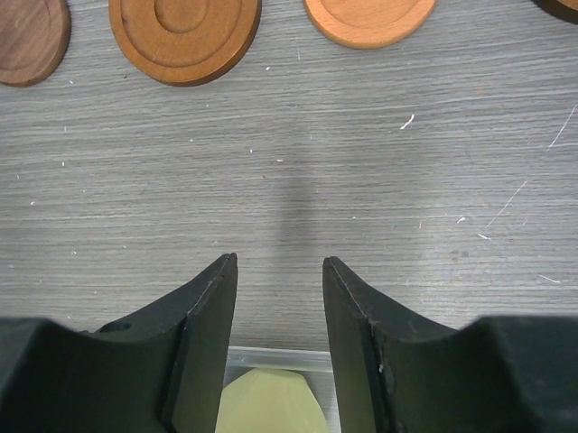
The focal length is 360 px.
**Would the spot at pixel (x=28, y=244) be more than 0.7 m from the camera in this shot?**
No

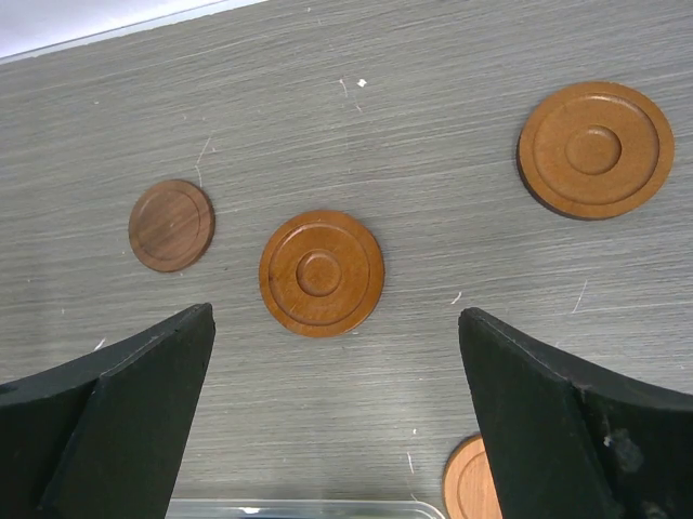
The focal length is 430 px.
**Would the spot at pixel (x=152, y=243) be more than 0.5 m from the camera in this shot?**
No

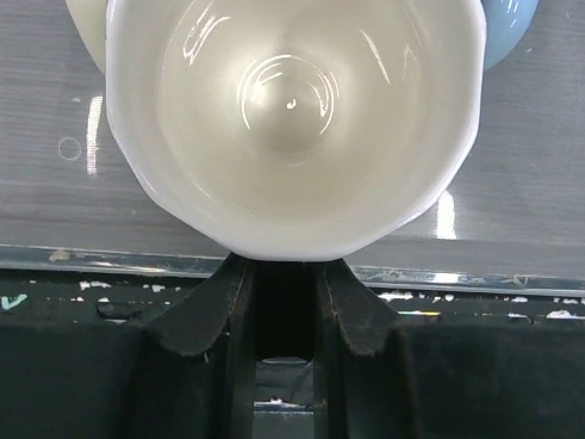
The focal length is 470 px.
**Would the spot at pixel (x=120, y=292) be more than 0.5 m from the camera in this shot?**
No

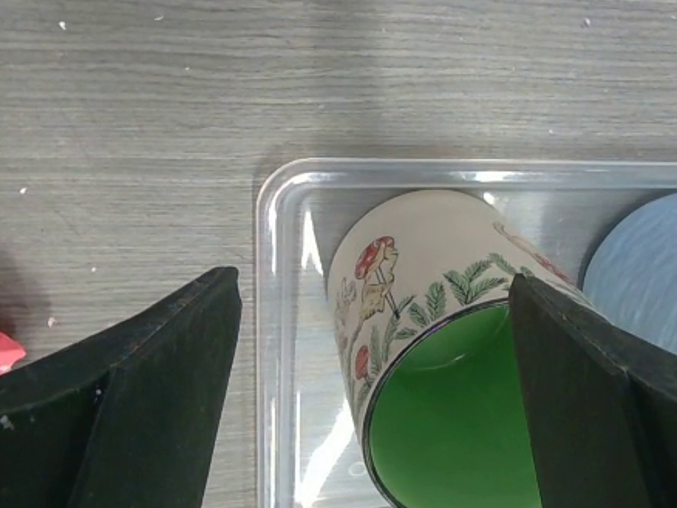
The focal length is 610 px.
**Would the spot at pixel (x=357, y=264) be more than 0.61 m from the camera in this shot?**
No

